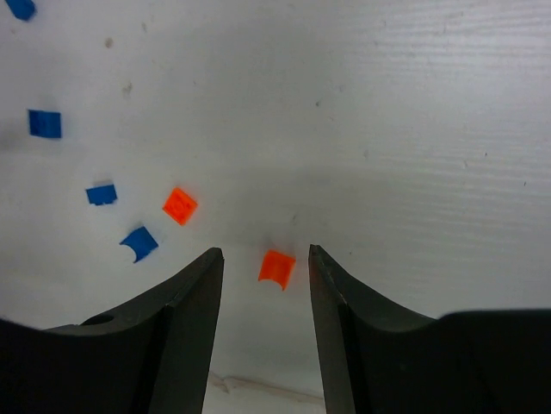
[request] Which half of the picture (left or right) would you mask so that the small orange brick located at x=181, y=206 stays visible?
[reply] right
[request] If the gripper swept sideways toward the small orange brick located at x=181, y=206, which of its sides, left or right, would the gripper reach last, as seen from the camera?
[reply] left
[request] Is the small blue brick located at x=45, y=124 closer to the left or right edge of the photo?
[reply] left
